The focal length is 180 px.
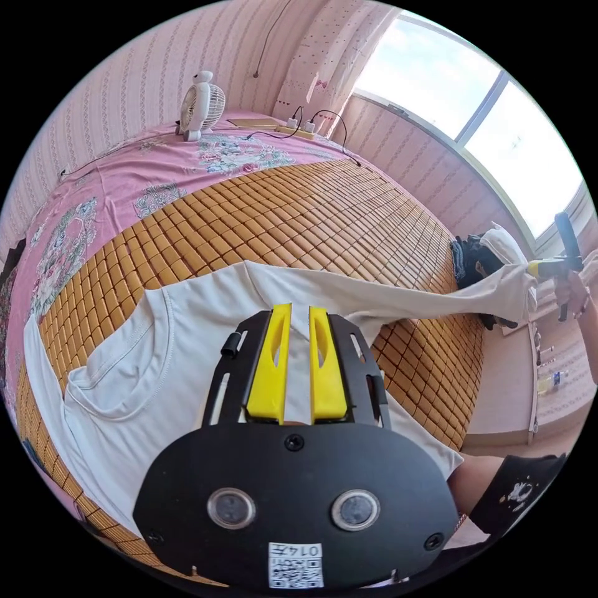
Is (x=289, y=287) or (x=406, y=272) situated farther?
(x=406, y=272)

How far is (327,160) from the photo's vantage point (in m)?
0.565

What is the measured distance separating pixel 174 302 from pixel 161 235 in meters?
0.161

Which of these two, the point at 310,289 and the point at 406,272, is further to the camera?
the point at 406,272

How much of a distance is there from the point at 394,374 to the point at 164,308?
1.187 ft

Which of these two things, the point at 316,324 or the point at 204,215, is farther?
the point at 204,215

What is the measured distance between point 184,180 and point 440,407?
0.791m

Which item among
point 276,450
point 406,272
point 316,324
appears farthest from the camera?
point 406,272

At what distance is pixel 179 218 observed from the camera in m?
0.275

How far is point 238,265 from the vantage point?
9.90 inches

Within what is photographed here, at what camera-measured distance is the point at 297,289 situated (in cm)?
26.9

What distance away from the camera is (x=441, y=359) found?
0.302 meters

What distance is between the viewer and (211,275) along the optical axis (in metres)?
0.238

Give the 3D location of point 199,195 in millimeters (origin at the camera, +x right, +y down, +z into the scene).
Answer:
(-227, -246, 311)

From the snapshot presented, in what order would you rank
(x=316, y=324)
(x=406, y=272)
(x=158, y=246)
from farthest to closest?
(x=406, y=272), (x=158, y=246), (x=316, y=324)

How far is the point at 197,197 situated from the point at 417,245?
2.004 feet

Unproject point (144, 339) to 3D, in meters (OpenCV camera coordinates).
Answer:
(-0.207, 0.046, 0.177)

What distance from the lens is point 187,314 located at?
20.7 cm

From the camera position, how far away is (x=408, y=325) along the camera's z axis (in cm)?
30.7

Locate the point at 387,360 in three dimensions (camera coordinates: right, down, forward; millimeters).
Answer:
(145, 92, 263)

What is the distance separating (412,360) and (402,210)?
0.554 metres

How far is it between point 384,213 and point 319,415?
23.33 inches

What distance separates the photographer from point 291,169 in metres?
0.449
